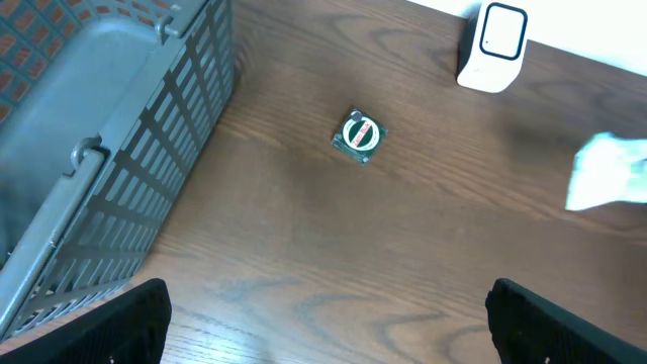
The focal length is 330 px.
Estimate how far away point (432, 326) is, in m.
0.463
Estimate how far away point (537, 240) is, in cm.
51.9
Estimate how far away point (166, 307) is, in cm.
9.7
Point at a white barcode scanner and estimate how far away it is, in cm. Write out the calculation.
Pixel: (495, 35)
Opposite edges: (461, 40), (522, 53)
Size in the image = sqrt((522 - 461)**2 + (53 - 40)**2) = 62 px
Actual size ~ 10.1 cm
Distance from the camera = focal length * actual size / size in the image = 330 * 10.1 / 62 = 53.8 cm
